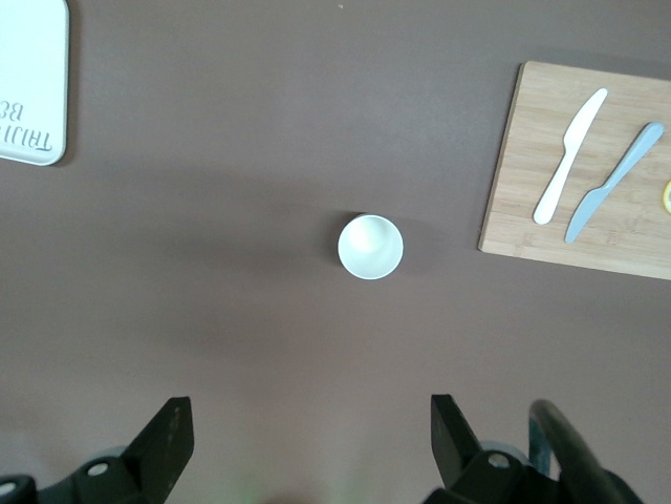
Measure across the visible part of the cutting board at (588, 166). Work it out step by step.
Actual size: about 24.1 cm
Endpoints: (574, 264), (602, 71)
Size in pixels = sqrt((602 - 574)^2 + (264 - 71)^2) = 195 px
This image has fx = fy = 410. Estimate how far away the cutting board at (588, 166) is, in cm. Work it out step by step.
Depth = focal length * actual size / size in pixels = 410 * 24.1 / 195 = 50.7 cm
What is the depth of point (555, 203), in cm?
52.1
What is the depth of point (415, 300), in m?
0.575
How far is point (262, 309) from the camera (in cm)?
58.4
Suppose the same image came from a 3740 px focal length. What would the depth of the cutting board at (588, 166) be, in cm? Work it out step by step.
Depth = focal length * actual size / size in pixels = 3740 * 24.1 / 195 = 462.2 cm
